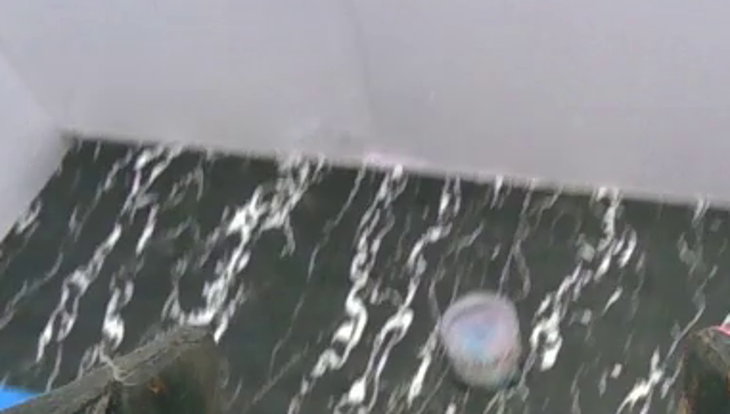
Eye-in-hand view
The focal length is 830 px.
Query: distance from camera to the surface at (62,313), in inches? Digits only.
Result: 31.8
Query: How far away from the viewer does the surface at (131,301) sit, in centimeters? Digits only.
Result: 79.9
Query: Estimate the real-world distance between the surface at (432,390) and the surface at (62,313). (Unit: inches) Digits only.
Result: 14.2
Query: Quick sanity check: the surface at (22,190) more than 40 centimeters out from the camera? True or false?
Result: True.
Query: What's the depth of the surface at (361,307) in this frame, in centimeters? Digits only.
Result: 73.7
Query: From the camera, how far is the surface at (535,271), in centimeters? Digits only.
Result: 72.5
